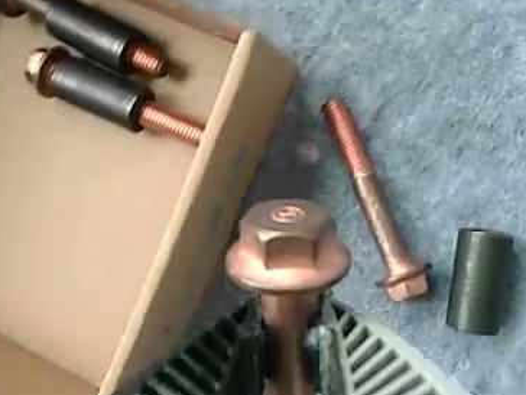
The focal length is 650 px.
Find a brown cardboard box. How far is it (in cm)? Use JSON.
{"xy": [33, 242], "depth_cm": 26.2}
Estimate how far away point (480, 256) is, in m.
0.211
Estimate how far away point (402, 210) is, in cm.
23.0
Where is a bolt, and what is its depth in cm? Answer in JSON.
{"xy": [405, 281], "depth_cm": 21.8}
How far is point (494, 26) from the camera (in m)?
0.220
